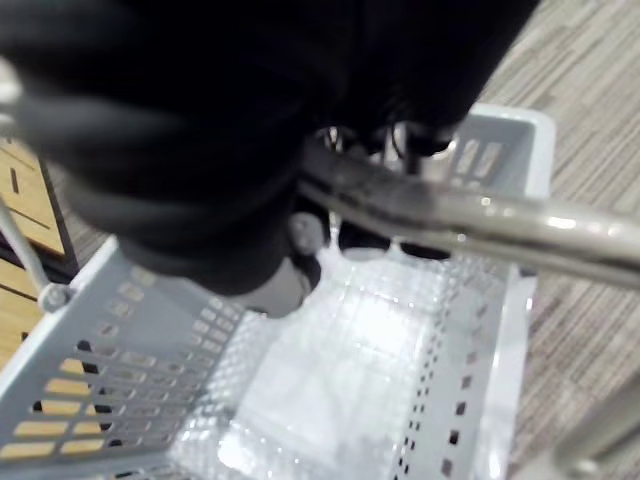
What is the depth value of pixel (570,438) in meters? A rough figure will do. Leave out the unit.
0.08
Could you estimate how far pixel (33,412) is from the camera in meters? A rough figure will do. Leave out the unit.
0.19
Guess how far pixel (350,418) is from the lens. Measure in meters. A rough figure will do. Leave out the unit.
0.32
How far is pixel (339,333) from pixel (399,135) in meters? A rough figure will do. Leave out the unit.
0.30
